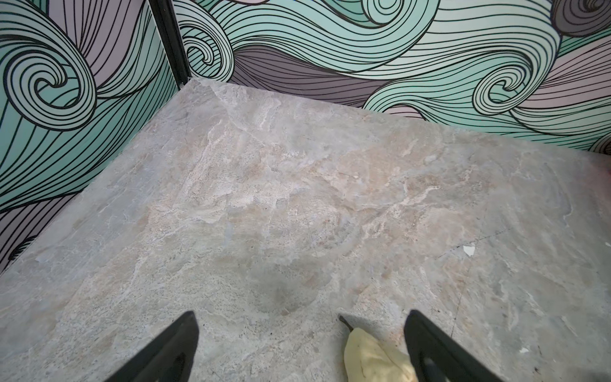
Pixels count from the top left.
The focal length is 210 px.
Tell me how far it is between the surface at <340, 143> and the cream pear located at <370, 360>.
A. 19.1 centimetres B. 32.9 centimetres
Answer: B
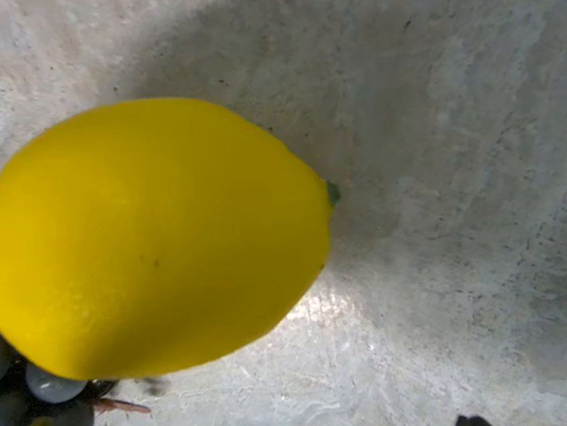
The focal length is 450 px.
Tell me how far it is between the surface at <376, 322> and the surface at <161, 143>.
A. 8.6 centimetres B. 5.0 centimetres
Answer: A
